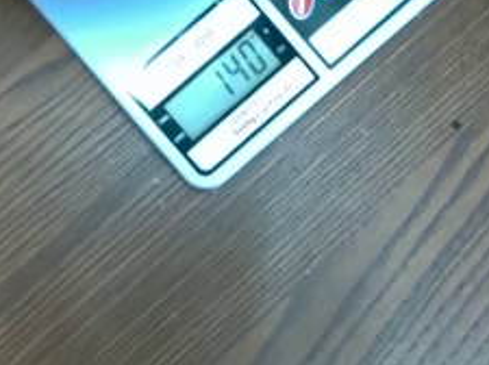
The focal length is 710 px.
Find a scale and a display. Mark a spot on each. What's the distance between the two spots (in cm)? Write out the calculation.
Scale: at (218, 29), depth ≈ 31.2 cm
Display: at (242, 68), depth ≈ 31.5 cm
Difference across the image ≈ 2.0 cm
Depth difference = 31.5 - 31.2 = 0.3 cm
Total distance = sqrt(difference across the image^2 + depth difference^2) = sqrt(2.0^2 + 0.3^2) = 2.0 cm
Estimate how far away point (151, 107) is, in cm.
31.2
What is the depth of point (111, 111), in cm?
33.2
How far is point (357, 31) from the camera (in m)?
0.314
